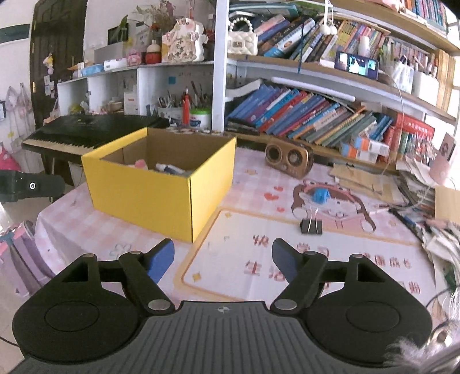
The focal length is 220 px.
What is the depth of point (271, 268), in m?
0.300
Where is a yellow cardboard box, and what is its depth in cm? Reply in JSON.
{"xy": [143, 198], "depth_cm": 32.2}
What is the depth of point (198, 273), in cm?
28.8
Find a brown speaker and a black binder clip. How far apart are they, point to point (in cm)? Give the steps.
Brown speaker: pixel (289, 157), depth ~ 55.8 cm
Black binder clip: pixel (310, 224), depth ~ 37.2 cm
Offset across the image ~ 15.4 cm
Depth offset = 55.8 - 37.2 = 18.6 cm
Total distance = sqrt(offset across the image**2 + depth offset**2) = sqrt(15.4**2 + 18.6**2) = 24.1 cm
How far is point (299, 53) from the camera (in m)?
0.610
